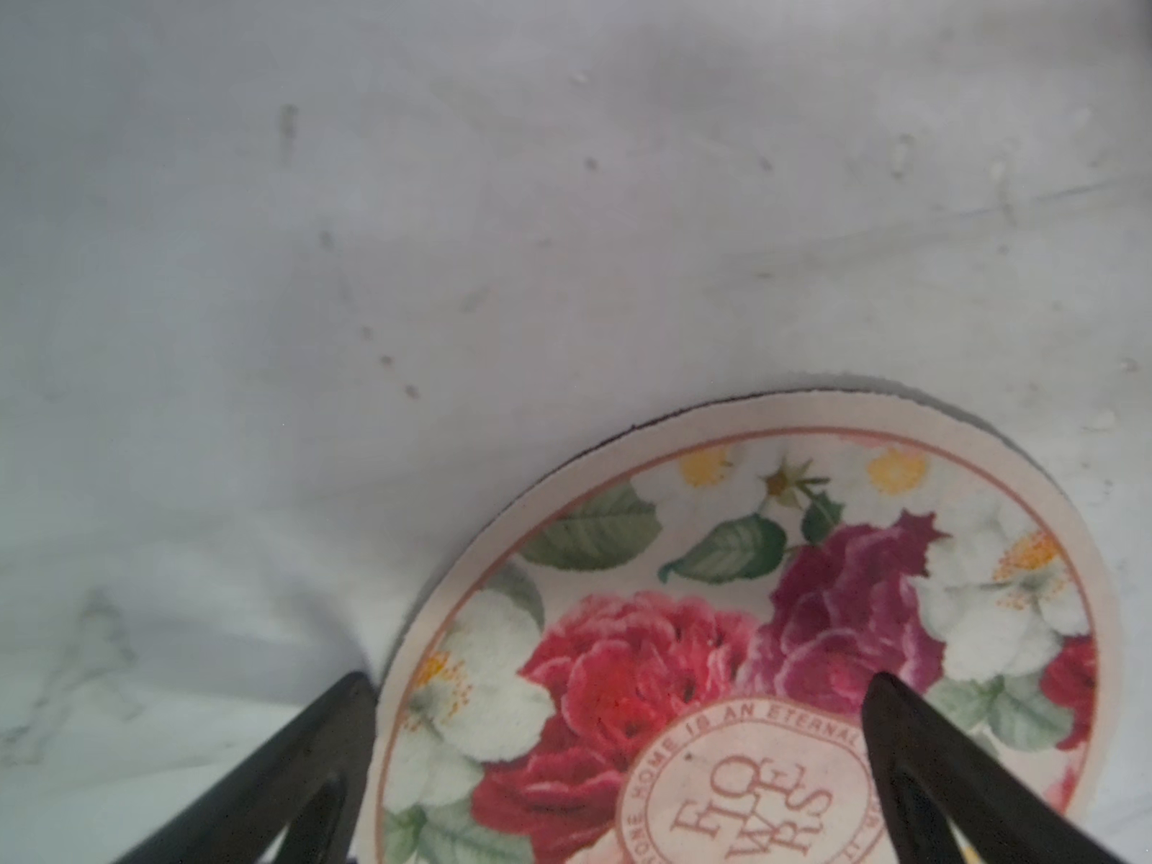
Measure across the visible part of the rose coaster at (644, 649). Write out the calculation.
Real size ≈ 15.7 cm
Edges: (410, 627), (1116, 627)
Apparent size = 1116 − 410 = 706 px
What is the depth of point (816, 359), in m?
0.087
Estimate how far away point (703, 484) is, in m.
0.090
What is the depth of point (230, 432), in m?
0.077
